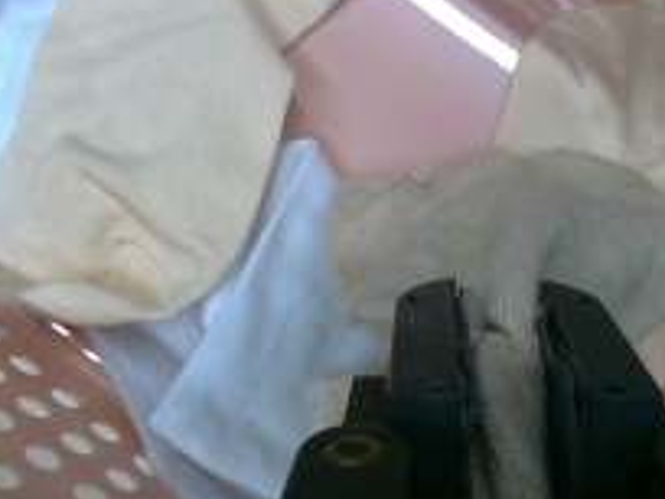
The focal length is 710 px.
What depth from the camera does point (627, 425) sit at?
0.232 feet

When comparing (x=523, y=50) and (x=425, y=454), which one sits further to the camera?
(x=523, y=50)

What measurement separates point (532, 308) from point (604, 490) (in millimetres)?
31

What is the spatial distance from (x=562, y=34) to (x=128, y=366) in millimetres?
167

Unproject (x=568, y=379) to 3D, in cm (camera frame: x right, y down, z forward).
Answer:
(2.7, 1.5, 7.7)

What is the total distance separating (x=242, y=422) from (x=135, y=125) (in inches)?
3.55

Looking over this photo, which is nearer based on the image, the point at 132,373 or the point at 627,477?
the point at 627,477

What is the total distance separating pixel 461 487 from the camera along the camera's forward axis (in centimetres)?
7.7

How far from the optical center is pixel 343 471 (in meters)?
0.07

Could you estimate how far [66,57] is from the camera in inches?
8.97

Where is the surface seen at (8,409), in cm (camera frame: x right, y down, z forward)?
(-8.0, 4.0, 18.7)

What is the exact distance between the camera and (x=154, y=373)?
21.9 cm

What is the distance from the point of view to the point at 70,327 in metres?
0.23

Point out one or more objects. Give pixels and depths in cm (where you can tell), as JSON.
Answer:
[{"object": "peach sock", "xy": [148, 115], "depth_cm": 21.5}, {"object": "beige sock", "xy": [555, 226]}]

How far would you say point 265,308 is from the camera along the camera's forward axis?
199 mm

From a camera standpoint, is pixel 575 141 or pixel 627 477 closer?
pixel 627 477

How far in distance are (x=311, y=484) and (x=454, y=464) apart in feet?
0.06

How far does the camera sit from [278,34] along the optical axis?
0.751 ft
